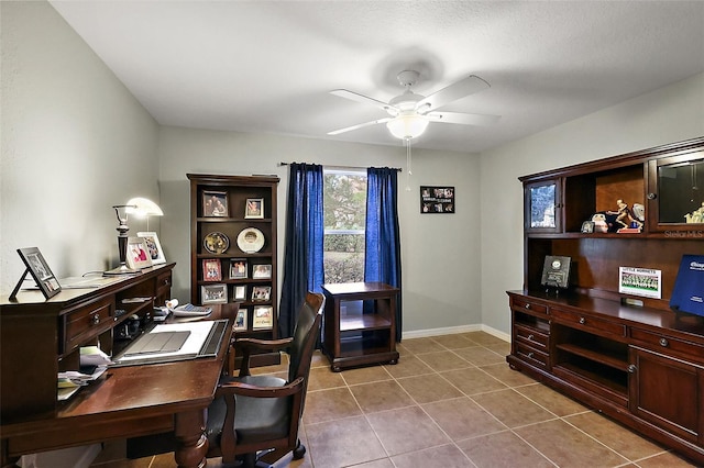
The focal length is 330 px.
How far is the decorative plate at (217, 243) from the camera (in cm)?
355.9
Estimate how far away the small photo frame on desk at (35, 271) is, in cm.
123.7
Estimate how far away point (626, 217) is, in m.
2.826
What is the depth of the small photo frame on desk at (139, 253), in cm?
223.2
